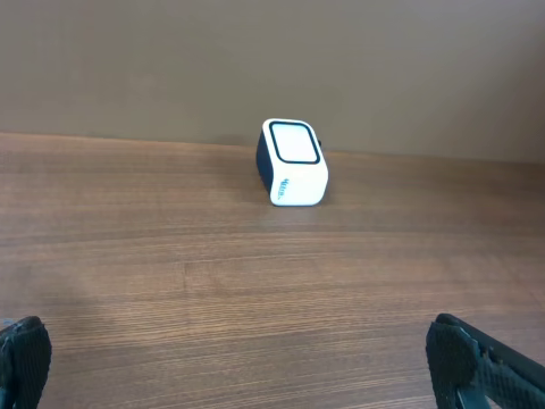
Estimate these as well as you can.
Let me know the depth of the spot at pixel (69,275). Maybe 37.7 centimeters.
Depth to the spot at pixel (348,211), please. Somewhere near 59.8 centimeters.
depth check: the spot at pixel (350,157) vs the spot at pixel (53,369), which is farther I'd go with the spot at pixel (350,157).
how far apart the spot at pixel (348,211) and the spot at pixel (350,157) About 18.4 centimeters.
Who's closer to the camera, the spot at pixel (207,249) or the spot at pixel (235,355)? The spot at pixel (235,355), it seems.
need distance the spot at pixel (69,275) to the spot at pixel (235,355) Best guess: 19.6 centimeters.
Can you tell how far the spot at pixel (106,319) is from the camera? It's about 35.0 centimeters away.
